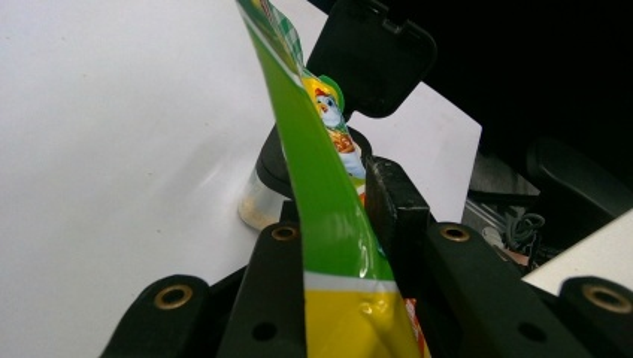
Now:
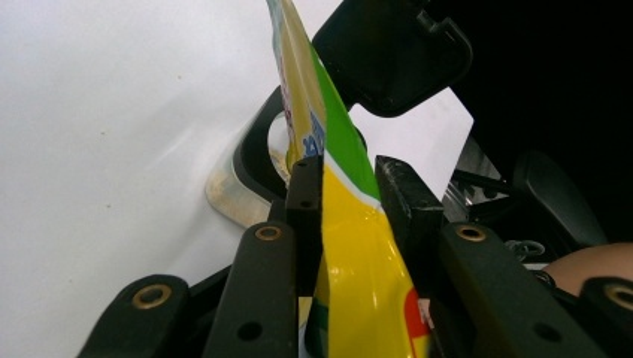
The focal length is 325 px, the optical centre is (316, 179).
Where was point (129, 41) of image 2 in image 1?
[164, 102]
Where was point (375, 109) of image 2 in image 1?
[371, 112]
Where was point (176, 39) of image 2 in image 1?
[201, 96]
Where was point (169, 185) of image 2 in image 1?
[207, 210]
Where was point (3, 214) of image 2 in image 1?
[80, 243]
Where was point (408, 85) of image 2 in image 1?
[392, 84]
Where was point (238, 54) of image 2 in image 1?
[252, 100]
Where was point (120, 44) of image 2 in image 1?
[158, 105]
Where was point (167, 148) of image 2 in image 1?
[203, 180]
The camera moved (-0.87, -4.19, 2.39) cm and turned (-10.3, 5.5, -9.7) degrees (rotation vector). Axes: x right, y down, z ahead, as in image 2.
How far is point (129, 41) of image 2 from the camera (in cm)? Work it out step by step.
Match in image 1: (164, 102)
Lens distortion: small
Corrected for the turn = (164, 102) rotated by (10.3, -5.5, 9.7) degrees = (134, 0)
Disparity in y = 0 - 41 = -41 px
Pixels from centre = 0 - 179 = -179 px
Depth = (focal length * move down - pixels from centre * move ahead) / disparity = (325 * (-4.19) - (-179) * 2.39) / (-41) = (-1361.75 - (-427.81)) / (-41) = -933.94 / (-41) = 22.8 cm
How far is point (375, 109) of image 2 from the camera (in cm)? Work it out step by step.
Match in image 1: (371, 112)
Lens distortion: small
Corrected for the turn = (371, 112) rotated by (10.3, -5.5, 9.7) degrees = (357, 58)
Disparity in y = 58 - 109 = -51 px
Pixels from centre = 58 - 179 = -121 px
Depth = (focal length * move down - pixels from centre * move ahead) / disparity = (325 * (-4.19) - (-121) * 2.39) / (-51) = (-1361.75 - (-289.19)) / (-51) = -1072.56 / (-51) = 21.0 cm
